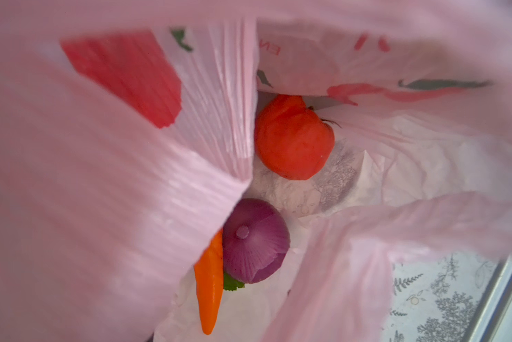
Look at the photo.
- what in-plane offset gets the end effector aligned with the tomato at (293, 138) in the wrist cam view
- 0.065 m right, then 0.019 m up
- what's the forward distance to the tomato at (293, 138) from the fingertips along the tool axis
- around 0.130 m
